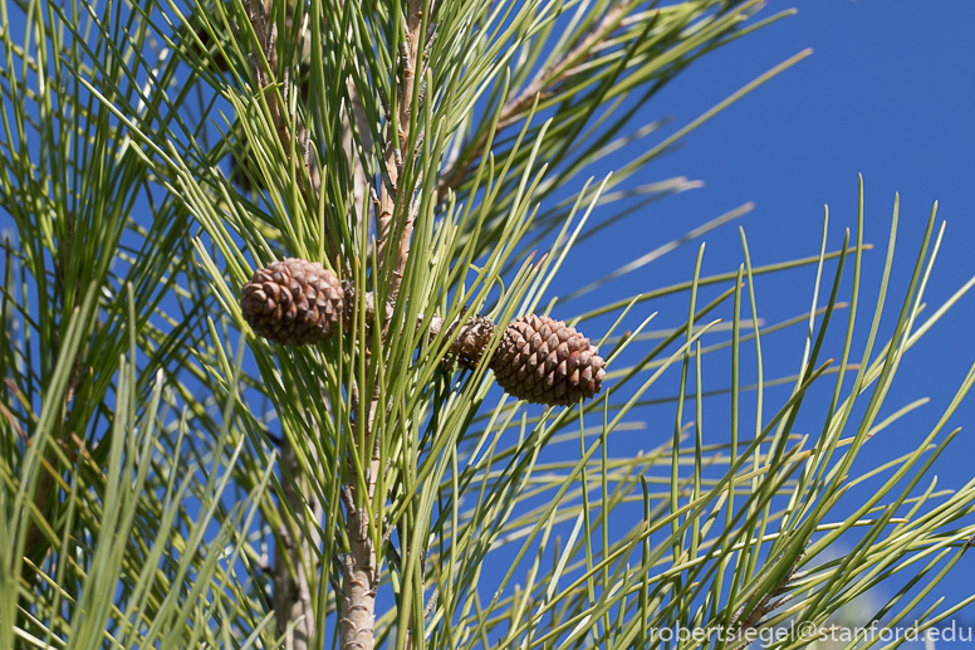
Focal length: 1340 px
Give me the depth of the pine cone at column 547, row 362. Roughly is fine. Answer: 20 inches
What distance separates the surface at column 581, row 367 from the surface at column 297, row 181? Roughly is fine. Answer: 5 inches
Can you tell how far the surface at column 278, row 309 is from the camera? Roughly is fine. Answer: 19 inches
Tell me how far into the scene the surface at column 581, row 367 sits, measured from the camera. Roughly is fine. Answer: 20 inches
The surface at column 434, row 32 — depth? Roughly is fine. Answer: 22 inches
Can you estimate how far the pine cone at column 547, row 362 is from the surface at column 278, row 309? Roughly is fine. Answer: 4 inches
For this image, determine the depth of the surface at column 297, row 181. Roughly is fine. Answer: 21 inches
